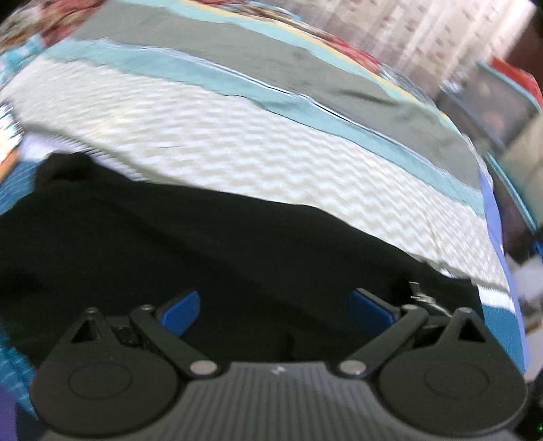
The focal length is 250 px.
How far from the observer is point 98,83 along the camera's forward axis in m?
0.32

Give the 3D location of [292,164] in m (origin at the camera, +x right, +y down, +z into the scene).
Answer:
(0.018, -0.106, 0.377)

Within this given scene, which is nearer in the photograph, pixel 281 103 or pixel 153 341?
pixel 153 341

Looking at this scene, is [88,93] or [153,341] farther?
[88,93]

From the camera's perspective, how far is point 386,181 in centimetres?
45.5

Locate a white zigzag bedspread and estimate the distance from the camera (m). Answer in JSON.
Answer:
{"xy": [237, 135], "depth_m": 0.370}

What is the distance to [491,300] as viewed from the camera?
360mm

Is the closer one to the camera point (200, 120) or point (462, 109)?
point (200, 120)

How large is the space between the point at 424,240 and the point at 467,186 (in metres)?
0.41

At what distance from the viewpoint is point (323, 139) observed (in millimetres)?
462

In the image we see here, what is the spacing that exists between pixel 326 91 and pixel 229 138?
1.107 feet

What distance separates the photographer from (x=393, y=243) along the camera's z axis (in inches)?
13.65

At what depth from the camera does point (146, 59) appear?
39.8cm

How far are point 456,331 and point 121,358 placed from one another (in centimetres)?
10.7

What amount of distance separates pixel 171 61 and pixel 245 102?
0.21m

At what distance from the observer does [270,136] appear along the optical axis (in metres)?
0.40

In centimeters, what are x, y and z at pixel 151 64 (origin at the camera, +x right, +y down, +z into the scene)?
(-27.9, -36.5, 40.1)

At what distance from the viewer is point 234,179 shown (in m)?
0.31
